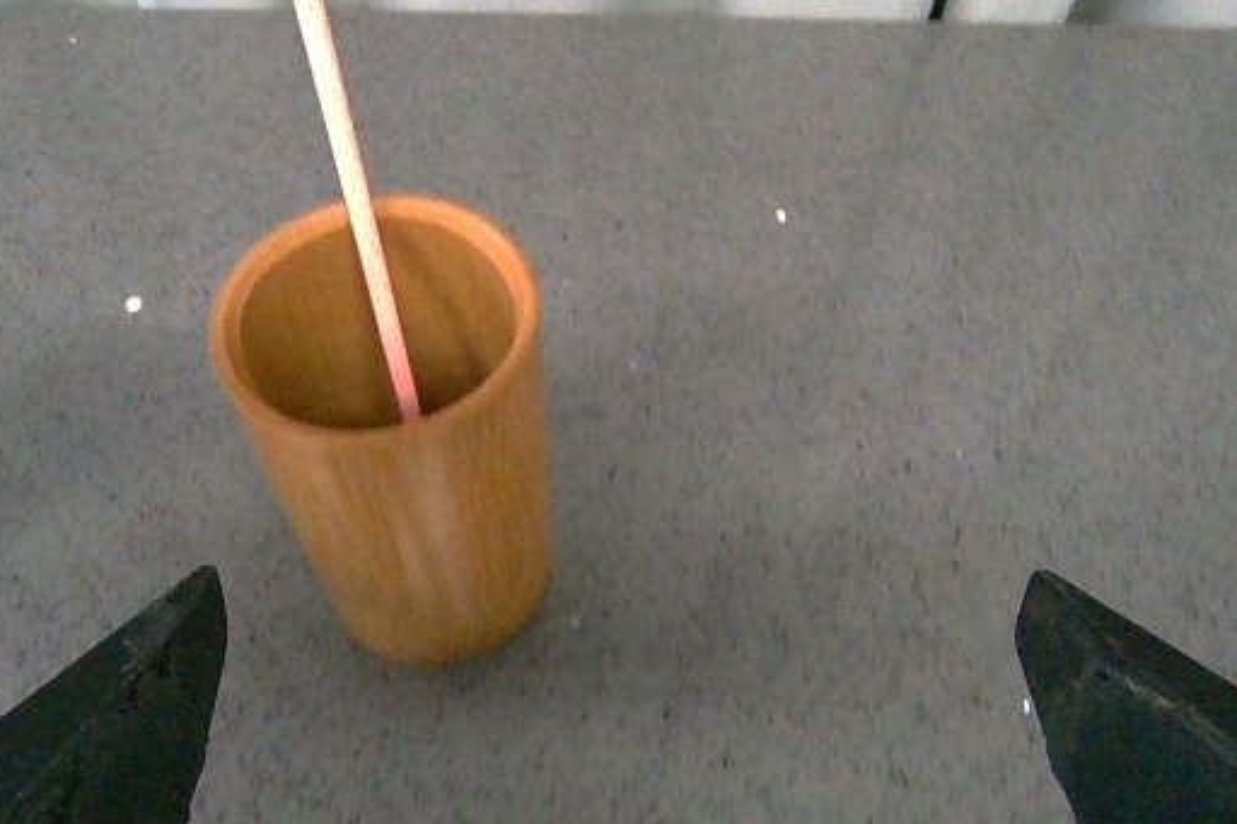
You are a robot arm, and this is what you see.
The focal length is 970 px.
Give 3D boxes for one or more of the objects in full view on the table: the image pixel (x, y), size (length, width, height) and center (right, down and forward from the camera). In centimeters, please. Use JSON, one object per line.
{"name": "orange cup", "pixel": [428, 540], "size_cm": [7.7, 7.6, 13.4], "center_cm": [-6.1, 1.6, 27.7]}

